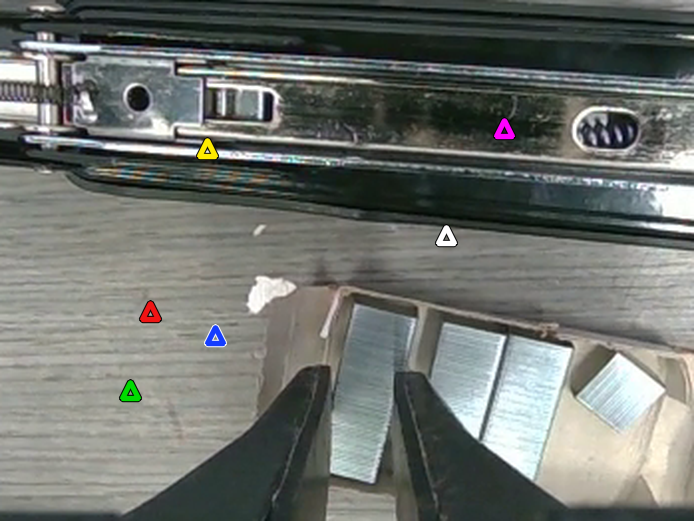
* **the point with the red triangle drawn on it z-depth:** 16.0 cm.
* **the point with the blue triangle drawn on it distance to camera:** 16.0 cm.
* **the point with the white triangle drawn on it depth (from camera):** 15.0 cm.
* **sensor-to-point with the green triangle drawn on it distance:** 16.5 cm.
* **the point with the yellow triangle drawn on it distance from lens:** 12.1 cm.
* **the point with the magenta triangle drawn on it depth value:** 11.6 cm.
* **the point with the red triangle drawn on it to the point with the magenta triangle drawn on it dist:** 8.2 cm.
